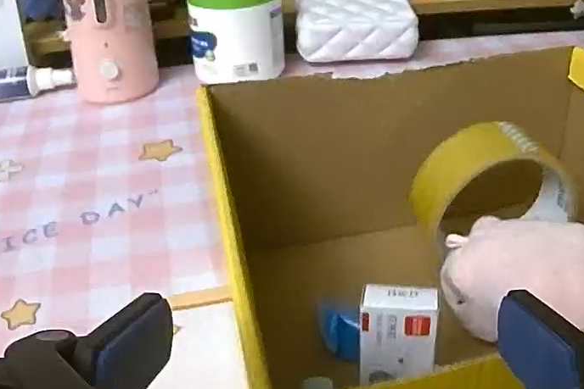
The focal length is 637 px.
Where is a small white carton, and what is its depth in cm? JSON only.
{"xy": [396, 326], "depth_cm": 24.3}
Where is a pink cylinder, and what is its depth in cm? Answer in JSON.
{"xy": [108, 12], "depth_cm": 54.9}
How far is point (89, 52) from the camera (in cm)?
56.7
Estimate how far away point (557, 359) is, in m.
0.11
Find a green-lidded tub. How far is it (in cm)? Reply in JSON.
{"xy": [235, 27], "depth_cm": 57.8}
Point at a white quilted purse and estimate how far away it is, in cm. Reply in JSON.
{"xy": [355, 23], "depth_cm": 63.6}
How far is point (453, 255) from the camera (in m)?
0.32
